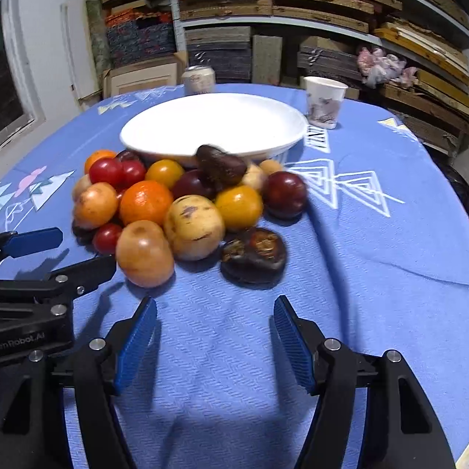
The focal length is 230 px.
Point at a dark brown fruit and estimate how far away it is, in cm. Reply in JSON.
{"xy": [285, 189], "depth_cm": 17.1}
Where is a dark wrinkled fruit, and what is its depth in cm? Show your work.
Pixel: (254, 257)
Edges: (222, 252), (286, 258)
Span in the image = sqrt((286 - 222)^2 + (258 - 252)^2) = 64 px
True span ≈ 4.2 cm
Distance = focal length * true span / span in the image = 230 * 4.2 / 64 = 15.1 cm
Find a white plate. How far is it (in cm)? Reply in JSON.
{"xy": [250, 126], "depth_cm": 30.6}
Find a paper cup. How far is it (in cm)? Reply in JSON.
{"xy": [325, 95], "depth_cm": 27.0}
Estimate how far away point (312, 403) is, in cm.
9.5
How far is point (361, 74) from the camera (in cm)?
77.5
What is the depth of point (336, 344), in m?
0.07
